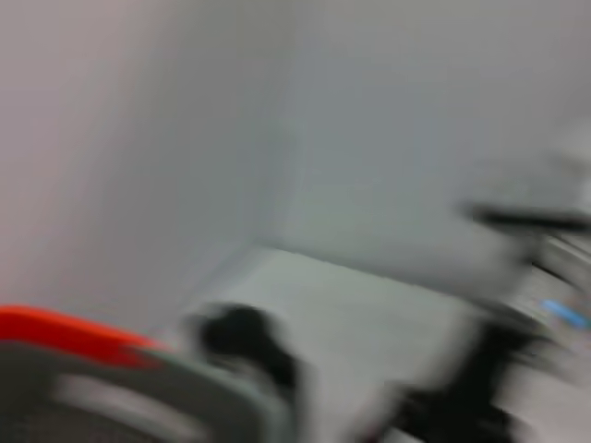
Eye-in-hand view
[request] How much distance separates the camera from the surface at [75, 71]? Answer in a sentence.
[reply] The distance from the camera to the surface at [75, 71] is 46 cm.
[request] which one is more distant the surface at [60, 73] or the surface at [172, 156]
Answer in a sentence.
[reply] In terms of distance to the camera, between the surface at [60, 73] and the surface at [172, 156] the larger belongs to the surface at [172, 156].
[request] Please report the distance between the lens and the surface at [117, 257]. Tell me briefly.
[reply] The surface at [117, 257] is at a depth of 59 cm.
[request] Could you estimate how far the surface at [50, 329] is from the camera? Answer in a sentence.
[reply] Relative to the camera, the surface at [50, 329] sits at a depth of 37 cm.
[request] In this image, is the surface at [181, 251] over 44 cm away from the camera?
[reply] Yes.
[request] what is distance of the surface at [162, 165] to the camera
Answer in a sentence.
[reply] The surface at [162, 165] lies at roughly 62 cm from the camera.
